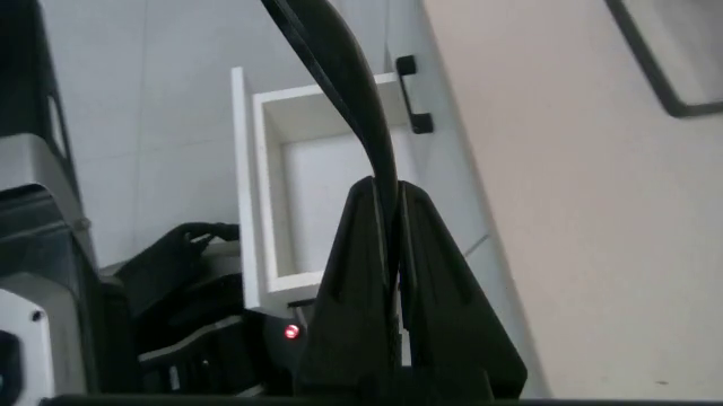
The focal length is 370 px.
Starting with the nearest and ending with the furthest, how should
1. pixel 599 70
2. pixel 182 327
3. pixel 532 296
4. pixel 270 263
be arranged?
pixel 532 296, pixel 599 70, pixel 270 263, pixel 182 327

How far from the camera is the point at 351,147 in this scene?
720 mm

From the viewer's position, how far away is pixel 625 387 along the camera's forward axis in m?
0.204

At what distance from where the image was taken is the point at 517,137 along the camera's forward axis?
26.2cm

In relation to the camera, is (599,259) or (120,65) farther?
(120,65)

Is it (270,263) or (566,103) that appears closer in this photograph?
(566,103)

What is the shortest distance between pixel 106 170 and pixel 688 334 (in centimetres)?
143.3

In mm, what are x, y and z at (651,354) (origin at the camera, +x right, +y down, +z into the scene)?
(167, 90, 212)

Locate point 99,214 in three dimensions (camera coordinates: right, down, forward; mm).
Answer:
(-814, 48, 1153)

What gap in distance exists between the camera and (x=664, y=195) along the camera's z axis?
9.87 inches

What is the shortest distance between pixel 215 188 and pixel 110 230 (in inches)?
13.68

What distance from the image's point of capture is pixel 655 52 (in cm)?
29.3

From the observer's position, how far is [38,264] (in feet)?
0.942

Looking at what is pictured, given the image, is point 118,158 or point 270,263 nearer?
point 270,263

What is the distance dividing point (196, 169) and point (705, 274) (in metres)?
1.197

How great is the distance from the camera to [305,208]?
680mm

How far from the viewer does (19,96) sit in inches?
12.61

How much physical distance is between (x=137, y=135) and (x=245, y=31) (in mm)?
529

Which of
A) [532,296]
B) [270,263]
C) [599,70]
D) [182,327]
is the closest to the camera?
[532,296]

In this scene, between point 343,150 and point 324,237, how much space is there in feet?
0.577

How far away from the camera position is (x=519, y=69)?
0.939ft

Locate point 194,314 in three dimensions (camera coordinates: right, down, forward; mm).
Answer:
(-364, 252, 812)

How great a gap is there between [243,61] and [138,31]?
0.476 m
